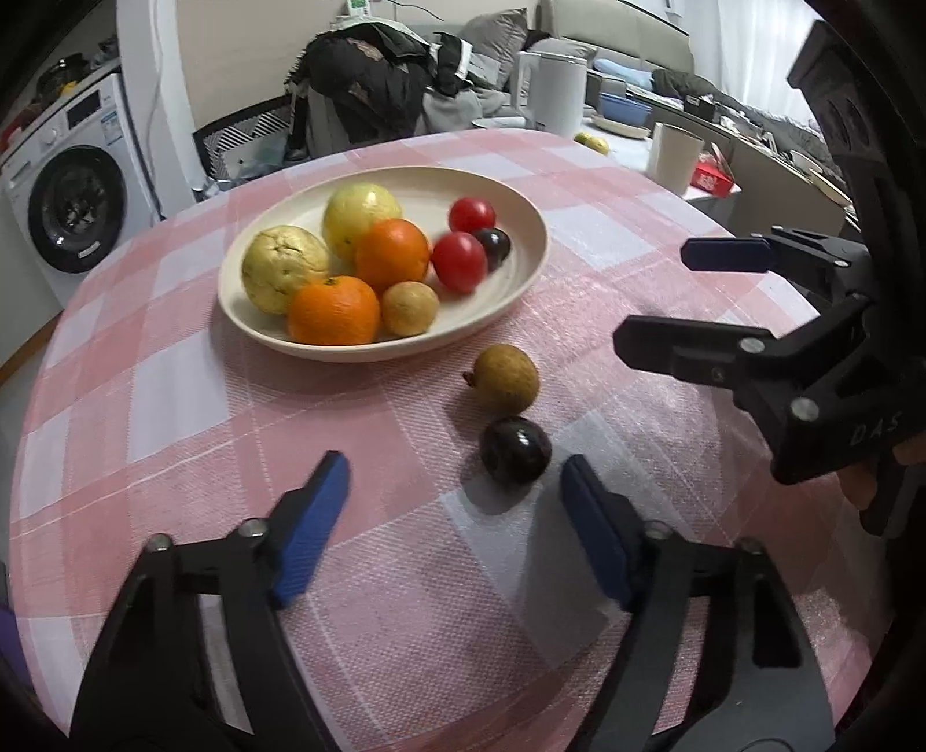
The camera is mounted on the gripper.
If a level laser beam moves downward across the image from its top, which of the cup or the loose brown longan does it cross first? the cup
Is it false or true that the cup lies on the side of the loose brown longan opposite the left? true
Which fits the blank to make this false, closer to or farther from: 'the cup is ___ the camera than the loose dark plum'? closer to
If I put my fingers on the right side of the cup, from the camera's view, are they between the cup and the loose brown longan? no
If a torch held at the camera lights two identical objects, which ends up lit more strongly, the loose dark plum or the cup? the loose dark plum
